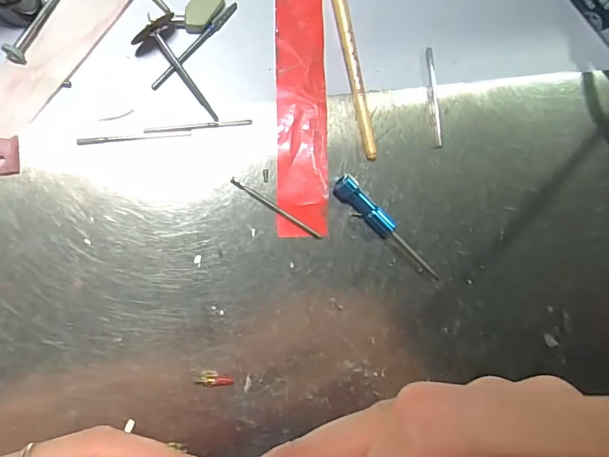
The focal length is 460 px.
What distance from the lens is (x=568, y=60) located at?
0.226 metres

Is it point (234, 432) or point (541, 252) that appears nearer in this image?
point (234, 432)

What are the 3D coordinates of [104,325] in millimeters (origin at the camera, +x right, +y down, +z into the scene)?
(-78, 37, 174)

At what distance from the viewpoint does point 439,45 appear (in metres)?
0.209

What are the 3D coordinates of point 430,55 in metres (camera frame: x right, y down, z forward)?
(0.056, -0.078, 0.207)

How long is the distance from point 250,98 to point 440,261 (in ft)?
0.356

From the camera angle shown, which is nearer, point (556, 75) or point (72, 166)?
point (72, 166)

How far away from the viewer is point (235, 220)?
18.6cm

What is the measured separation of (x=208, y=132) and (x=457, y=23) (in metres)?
0.125

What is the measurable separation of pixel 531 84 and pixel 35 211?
8.80 inches

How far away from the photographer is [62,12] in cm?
16.9

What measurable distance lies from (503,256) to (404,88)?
87mm

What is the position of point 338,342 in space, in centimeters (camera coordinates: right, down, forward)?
(1.3, 4.7, 19.7)

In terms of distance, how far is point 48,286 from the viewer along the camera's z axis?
168mm

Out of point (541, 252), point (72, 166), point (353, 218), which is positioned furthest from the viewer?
point (541, 252)

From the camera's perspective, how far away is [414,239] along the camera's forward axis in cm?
20.6

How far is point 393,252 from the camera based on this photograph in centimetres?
20.3

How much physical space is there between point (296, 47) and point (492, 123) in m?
0.095

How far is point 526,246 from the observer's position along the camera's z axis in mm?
219

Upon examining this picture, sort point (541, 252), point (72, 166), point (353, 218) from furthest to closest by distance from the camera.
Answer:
point (541, 252) → point (353, 218) → point (72, 166)

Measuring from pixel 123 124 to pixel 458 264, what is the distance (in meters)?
0.154

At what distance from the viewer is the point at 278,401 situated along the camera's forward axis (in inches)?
7.52

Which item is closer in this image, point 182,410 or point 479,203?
point 182,410
